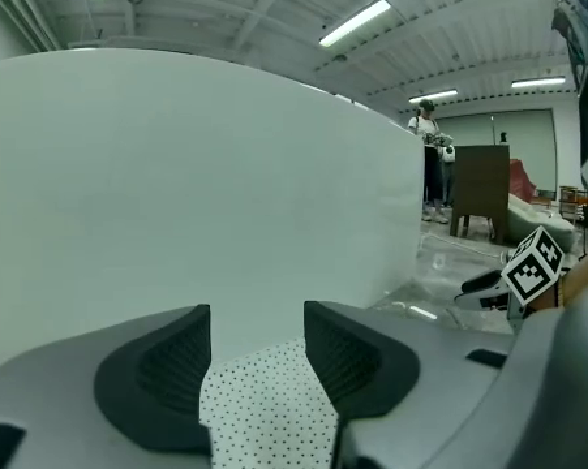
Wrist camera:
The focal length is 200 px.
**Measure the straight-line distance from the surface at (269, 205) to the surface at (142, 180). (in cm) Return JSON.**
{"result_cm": 19.7}

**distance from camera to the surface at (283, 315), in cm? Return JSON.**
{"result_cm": 40.9}

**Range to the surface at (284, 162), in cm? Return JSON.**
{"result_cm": 32.3}

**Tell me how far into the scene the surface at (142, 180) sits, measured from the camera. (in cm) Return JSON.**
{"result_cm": 19.7}

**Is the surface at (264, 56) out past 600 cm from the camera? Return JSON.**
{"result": false}

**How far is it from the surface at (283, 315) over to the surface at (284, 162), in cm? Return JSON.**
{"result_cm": 30.9}

